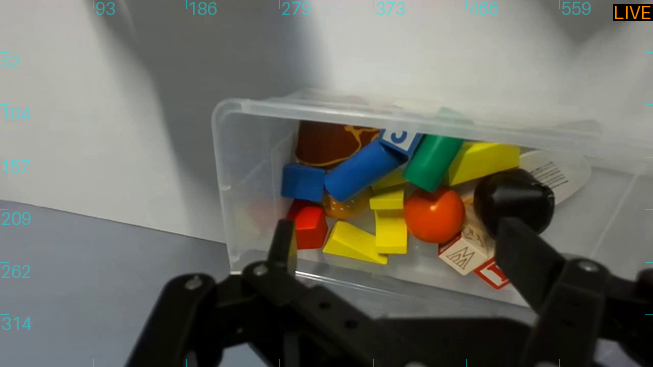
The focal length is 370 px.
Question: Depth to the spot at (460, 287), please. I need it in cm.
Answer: 40.3 cm.

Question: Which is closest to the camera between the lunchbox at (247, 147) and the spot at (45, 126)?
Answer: The lunchbox at (247, 147).

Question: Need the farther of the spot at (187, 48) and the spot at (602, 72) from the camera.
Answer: The spot at (187, 48).

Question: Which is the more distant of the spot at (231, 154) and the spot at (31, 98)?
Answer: The spot at (31, 98).

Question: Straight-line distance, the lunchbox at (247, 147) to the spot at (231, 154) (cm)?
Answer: 1.8 cm.

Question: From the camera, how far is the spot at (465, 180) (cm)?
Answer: 30.9 cm.

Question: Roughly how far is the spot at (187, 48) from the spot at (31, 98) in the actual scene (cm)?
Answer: 21.8 cm.

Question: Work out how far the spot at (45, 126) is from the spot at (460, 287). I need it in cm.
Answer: 50.5 cm.

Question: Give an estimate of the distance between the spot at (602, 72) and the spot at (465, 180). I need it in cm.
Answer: 12.2 cm.

